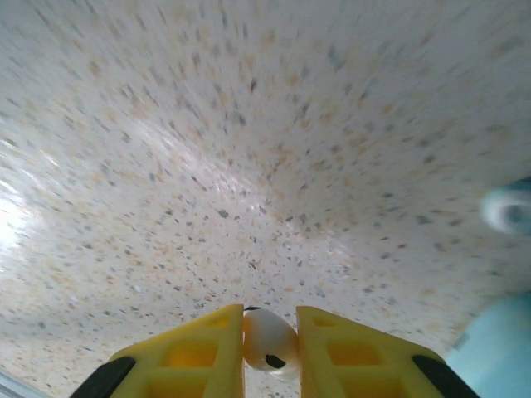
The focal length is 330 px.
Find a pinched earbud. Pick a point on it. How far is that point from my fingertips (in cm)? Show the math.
Where the fingertips would meet: at (271, 322), depth ≈ 9.3 cm
Pinched earbud: at (270, 338), depth ≈ 8.7 cm
Forward = object depth - fingertip depth = 8.7 - 9.3 = -0.6 cm
Right of the fingertips ≈ 0.0 cm
Down from the fingertips ≈ 0.2 cm
Distance = √(forward² + right² + down²) = √((-0.6)² + 0.0² + 0.2²) = 0.6 cm
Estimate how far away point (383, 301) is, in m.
0.125
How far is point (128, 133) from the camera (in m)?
0.120
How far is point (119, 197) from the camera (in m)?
0.133
